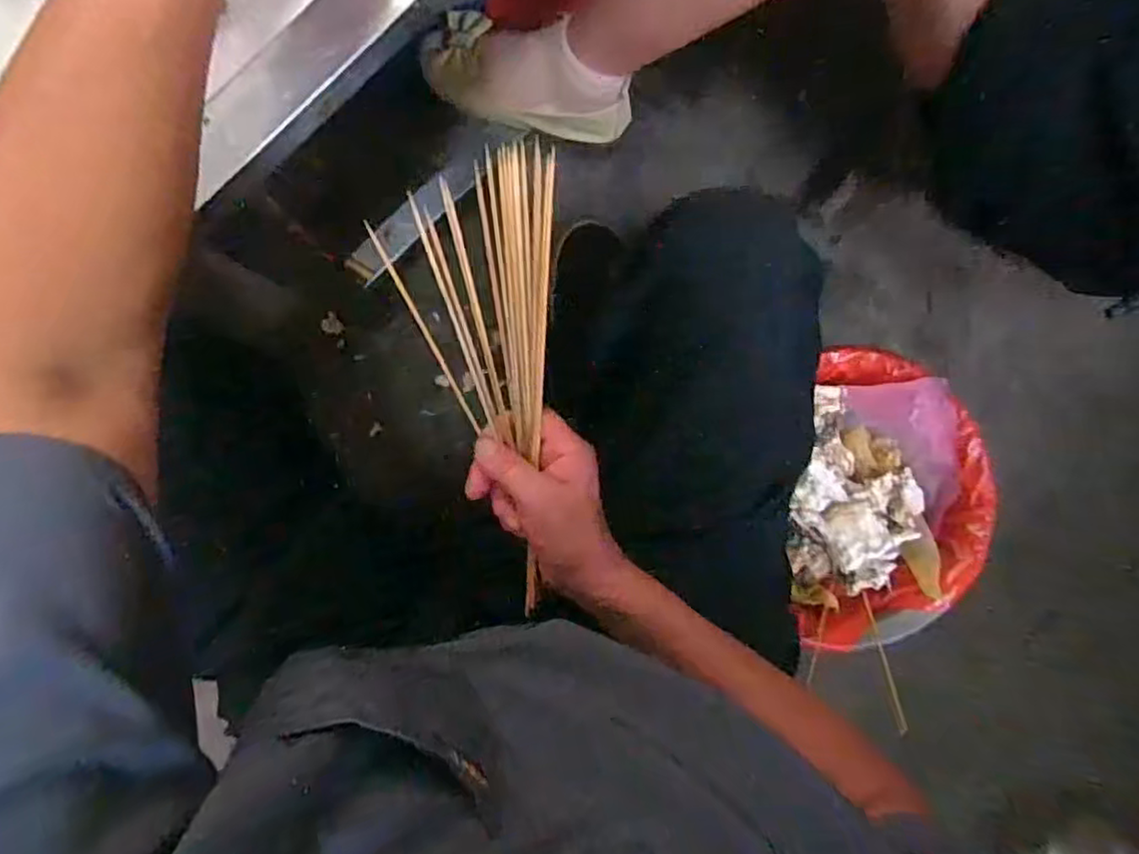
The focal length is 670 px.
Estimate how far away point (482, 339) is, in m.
0.379
